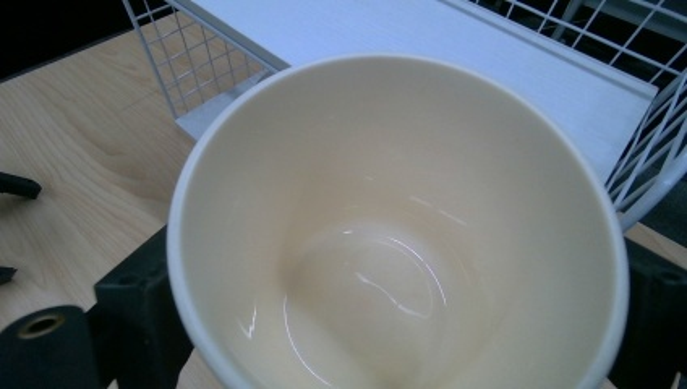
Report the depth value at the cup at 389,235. 5.4 in.
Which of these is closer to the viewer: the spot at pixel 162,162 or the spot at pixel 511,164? The spot at pixel 511,164.
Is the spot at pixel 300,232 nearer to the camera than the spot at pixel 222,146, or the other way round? The spot at pixel 222,146.
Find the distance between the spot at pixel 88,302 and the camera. 12.4 in.
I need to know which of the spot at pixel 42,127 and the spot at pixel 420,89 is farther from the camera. The spot at pixel 42,127.
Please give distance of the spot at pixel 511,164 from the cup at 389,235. 2.3 in.
